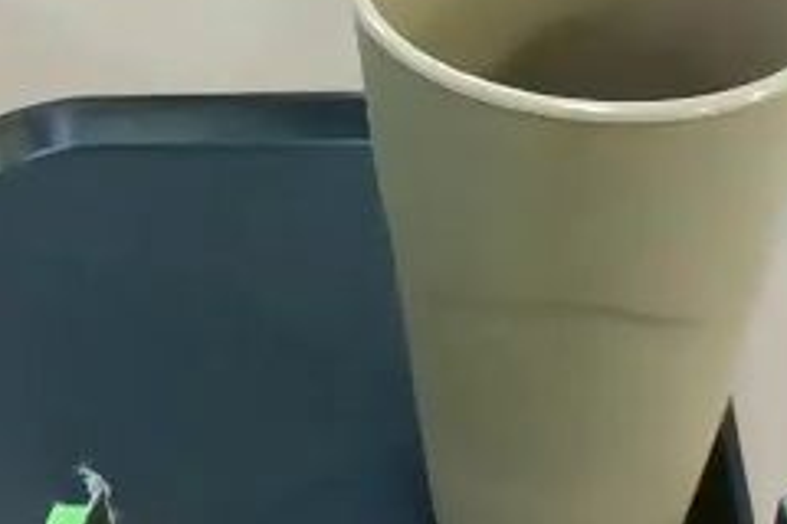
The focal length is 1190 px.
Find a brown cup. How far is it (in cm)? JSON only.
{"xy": [598, 37], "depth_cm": 24.8}
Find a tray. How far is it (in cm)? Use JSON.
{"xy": [132, 289], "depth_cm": 36.4}
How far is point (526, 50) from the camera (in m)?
0.25
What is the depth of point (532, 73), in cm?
25.3
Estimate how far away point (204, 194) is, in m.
0.40
